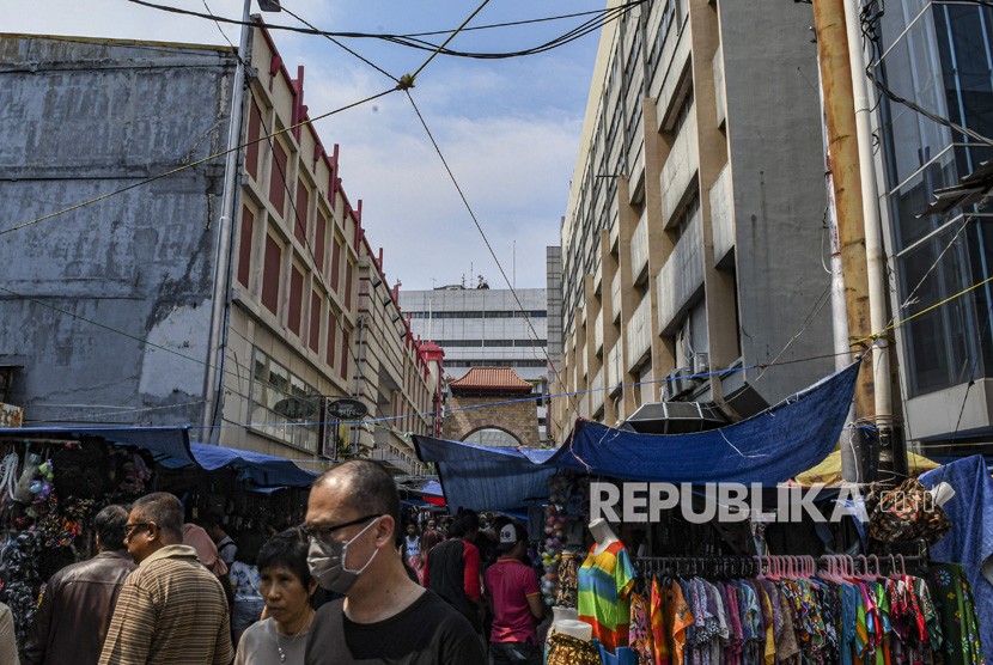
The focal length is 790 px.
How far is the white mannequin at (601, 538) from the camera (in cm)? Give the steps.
Edge pixels: (591, 520), (607, 547)
True size ≈ 23.4 cm
Size in pixels = √((607 − 591)² + (547 − 520)²) = 31 px
Distance from the camera = focal length × true size / size in pixels = 790 × 23.4 / 31 = 596.3 cm
